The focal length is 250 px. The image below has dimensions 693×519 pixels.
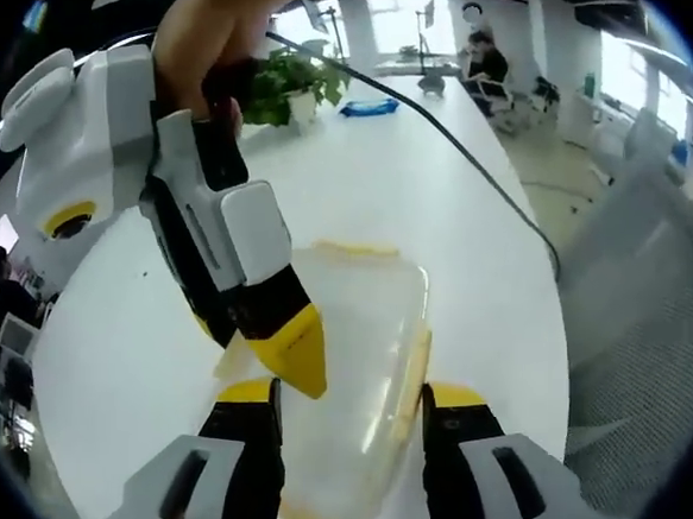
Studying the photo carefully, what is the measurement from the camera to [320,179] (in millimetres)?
416

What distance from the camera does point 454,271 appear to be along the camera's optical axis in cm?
23.9

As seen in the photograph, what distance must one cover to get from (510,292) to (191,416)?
0.33 metres

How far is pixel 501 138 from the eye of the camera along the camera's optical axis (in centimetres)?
229.7

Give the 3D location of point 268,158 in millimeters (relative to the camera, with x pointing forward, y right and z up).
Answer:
(552, -188, 243)

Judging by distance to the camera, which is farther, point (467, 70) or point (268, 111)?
point (467, 70)

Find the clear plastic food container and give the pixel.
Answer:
[357, 337]

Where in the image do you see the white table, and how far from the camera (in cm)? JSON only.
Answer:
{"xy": [435, 182], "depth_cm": 35.4}

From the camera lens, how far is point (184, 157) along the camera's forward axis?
0.207 feet

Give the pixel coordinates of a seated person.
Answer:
(483, 61)

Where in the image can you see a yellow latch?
(413, 378)

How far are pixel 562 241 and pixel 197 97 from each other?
1.87 m

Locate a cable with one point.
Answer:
(453, 141)

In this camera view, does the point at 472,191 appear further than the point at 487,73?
No

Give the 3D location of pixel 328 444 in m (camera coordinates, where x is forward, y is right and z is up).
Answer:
(0.151, -0.013, -0.138)

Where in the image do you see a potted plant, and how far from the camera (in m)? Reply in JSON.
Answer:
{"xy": [291, 87], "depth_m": 0.537}

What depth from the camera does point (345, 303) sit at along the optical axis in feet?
0.78

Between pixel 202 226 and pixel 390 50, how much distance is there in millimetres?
4282

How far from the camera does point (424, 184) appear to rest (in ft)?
1.16

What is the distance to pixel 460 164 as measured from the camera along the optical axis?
0.39 m

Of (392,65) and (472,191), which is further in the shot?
(392,65)

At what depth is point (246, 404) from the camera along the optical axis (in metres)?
0.08

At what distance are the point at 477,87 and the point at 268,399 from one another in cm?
311.3
